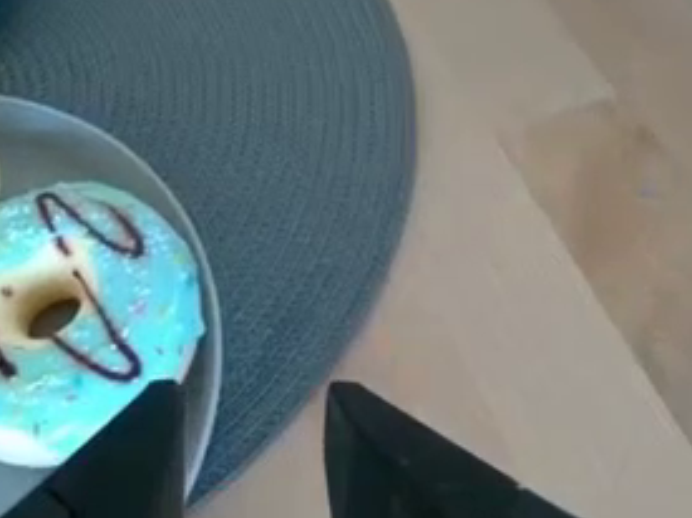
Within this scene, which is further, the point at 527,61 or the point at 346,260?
the point at 527,61

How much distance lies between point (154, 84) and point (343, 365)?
0.128 meters

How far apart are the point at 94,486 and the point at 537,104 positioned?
25.5 centimetres

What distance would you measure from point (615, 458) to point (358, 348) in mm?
74

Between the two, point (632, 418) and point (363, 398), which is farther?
point (632, 418)

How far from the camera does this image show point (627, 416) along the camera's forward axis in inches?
9.46

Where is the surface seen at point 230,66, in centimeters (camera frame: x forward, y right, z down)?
(29.9, -4.3, -7.0)

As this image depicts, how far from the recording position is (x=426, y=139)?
28.8 centimetres

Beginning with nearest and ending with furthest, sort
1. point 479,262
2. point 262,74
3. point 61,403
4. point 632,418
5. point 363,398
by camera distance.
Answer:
point 363,398
point 61,403
point 632,418
point 479,262
point 262,74

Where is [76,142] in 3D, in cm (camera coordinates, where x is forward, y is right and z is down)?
(25.1, -8.5, -3.7)

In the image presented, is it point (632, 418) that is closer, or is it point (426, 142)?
point (632, 418)

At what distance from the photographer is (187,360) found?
20.5cm

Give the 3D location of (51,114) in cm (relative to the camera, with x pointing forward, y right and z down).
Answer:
(25.0, -9.4, -4.6)

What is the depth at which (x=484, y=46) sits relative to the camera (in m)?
0.312

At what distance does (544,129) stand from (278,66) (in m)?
0.094

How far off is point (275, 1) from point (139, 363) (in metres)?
0.176

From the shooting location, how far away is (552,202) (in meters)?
0.277

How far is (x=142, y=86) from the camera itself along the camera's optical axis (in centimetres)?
29.1

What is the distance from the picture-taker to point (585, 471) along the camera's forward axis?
0.761 feet

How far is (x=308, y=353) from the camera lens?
23.9 cm

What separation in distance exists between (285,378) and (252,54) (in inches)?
5.11

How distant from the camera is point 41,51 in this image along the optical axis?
29.8 cm

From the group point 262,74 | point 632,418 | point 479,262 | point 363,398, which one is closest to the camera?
point 363,398
